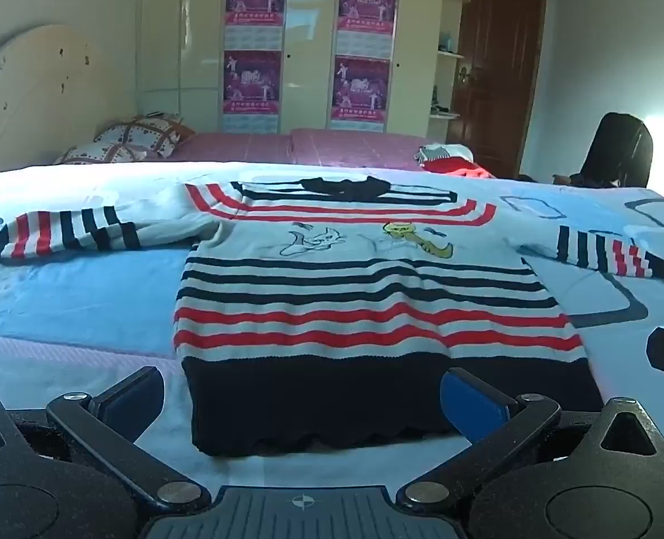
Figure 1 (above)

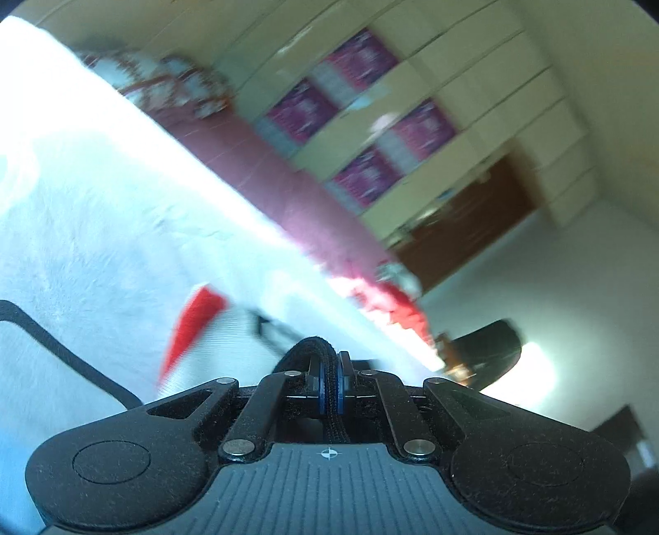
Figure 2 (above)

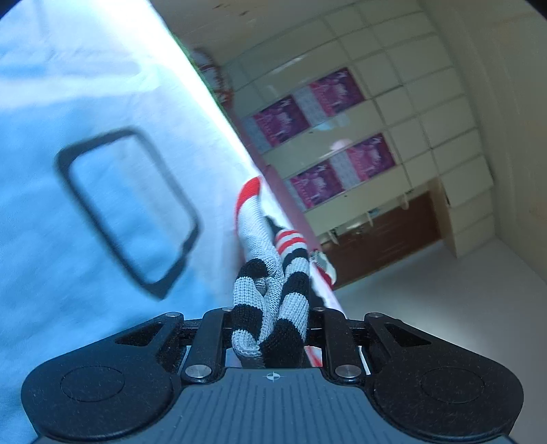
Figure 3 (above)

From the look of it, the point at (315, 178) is 2.63 meters from the camera.
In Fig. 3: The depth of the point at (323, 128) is 2.37 meters.
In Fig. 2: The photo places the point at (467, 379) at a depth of 2.60 meters.
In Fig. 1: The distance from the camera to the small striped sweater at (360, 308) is 0.43 meters.
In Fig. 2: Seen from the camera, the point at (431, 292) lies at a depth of 3.79 meters.
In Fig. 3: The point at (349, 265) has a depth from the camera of 3.66 meters.
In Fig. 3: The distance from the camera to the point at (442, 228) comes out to 3.08 meters.
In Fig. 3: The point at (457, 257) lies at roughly 2.94 meters from the camera.
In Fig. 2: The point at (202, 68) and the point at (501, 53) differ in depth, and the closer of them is the point at (202, 68).
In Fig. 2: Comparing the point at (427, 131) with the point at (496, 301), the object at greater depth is the point at (496, 301).
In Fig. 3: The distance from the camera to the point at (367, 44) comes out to 1.86 meters.
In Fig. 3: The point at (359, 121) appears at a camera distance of 2.29 meters.
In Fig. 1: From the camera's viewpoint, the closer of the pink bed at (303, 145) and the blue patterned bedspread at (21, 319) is the blue patterned bedspread.
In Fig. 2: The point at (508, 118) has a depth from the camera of 2.06 meters.
